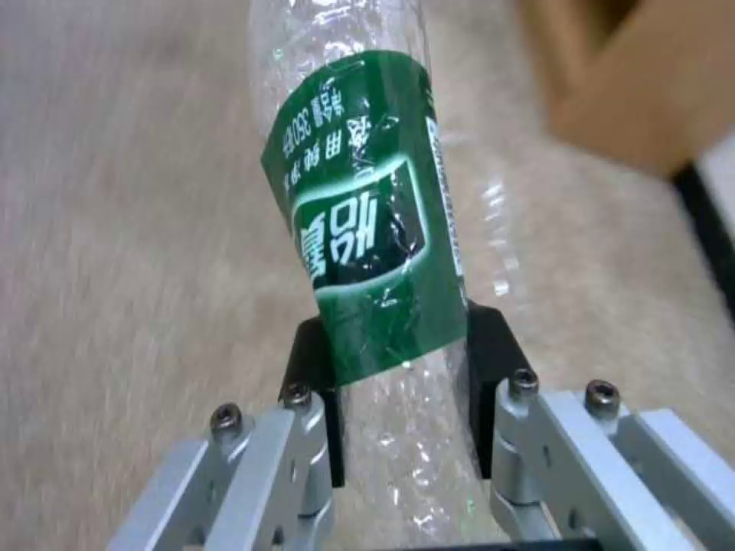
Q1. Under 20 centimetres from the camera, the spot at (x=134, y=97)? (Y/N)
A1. N.

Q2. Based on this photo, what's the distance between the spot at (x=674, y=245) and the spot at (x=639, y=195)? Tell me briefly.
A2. Roughly 8.4 centimetres in a straight line.

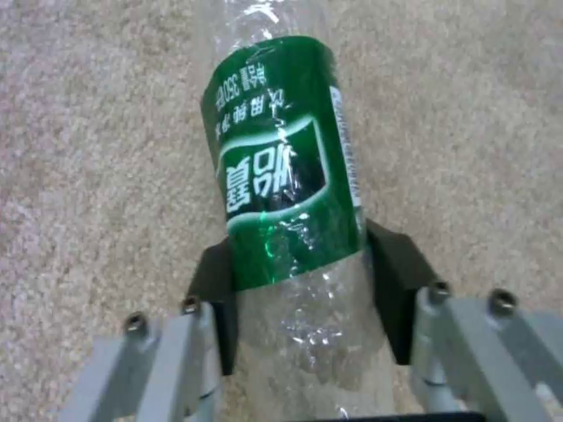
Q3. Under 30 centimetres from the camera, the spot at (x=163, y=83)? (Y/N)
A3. Y.

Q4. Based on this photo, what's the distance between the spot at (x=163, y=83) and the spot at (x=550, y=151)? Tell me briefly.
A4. Roughly 24.1 centimetres in a straight line.

